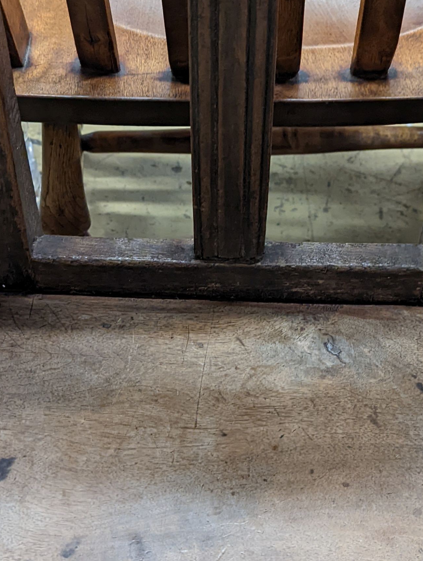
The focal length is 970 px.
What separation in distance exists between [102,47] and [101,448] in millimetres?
447

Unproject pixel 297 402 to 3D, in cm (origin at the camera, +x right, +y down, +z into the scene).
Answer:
(7, 10, 81)

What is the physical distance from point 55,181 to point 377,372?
610 mm

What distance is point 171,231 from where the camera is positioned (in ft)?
5.45

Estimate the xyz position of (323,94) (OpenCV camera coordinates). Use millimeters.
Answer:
(121, -199, 1038)

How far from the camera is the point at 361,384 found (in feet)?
2.70

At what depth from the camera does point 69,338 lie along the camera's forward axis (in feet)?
2.80

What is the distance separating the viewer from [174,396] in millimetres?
817

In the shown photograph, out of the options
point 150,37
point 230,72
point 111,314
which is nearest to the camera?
point 230,72

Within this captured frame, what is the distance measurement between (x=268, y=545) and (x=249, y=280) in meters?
0.25

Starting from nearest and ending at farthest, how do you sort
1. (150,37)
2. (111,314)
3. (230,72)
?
1. (230,72)
2. (111,314)
3. (150,37)

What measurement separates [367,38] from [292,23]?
86 millimetres

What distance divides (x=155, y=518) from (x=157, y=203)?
1.02m

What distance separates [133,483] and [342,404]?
19 cm

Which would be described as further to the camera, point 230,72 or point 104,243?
point 104,243

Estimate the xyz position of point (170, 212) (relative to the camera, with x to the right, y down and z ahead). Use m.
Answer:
(-0.07, -0.12, 1.69)

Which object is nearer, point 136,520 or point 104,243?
point 136,520

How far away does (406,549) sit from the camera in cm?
73

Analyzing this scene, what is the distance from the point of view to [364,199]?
172 cm

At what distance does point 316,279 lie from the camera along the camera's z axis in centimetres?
87

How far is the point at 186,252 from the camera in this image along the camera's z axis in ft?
2.87

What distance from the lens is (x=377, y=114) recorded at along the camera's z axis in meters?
1.06
